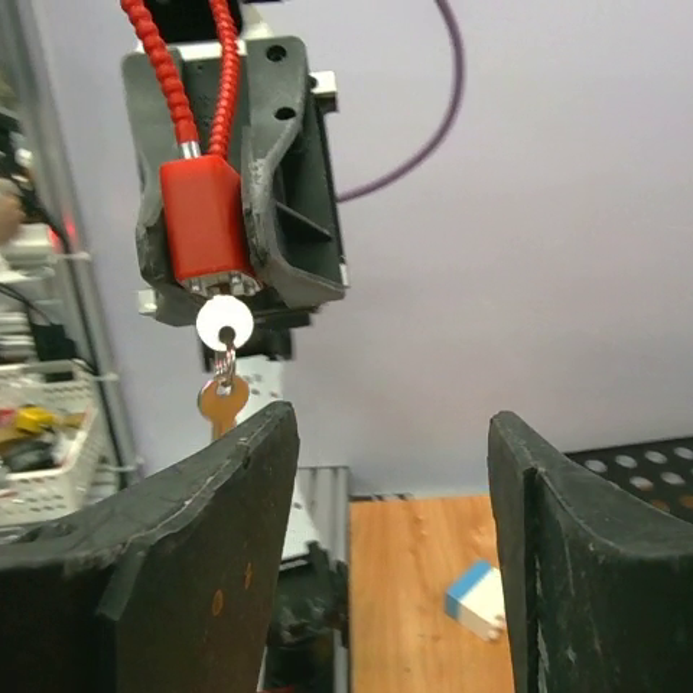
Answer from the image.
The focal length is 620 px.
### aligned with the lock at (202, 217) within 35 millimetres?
no

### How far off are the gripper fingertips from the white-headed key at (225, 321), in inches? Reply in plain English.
The Euclidean distance from the gripper fingertips to the white-headed key at (225, 321) is 2.0 inches.

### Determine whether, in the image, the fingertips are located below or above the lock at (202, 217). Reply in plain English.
The fingertips appear below the lock at (202, 217) in the image.

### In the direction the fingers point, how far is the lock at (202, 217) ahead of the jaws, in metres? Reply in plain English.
The forward offset of the lock at (202, 217) from the gripper's fingertips along the gripper's axis is 0.039 metres.

